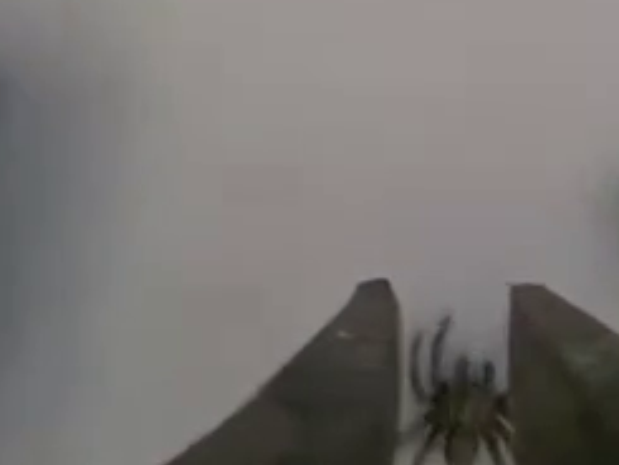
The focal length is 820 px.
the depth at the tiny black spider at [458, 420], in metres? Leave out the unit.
0.145
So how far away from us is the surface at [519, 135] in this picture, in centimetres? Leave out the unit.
14.4
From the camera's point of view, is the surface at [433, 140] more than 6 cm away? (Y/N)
Y
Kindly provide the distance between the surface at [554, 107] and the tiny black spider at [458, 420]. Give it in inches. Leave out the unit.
2.3
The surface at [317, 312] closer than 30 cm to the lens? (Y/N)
Y
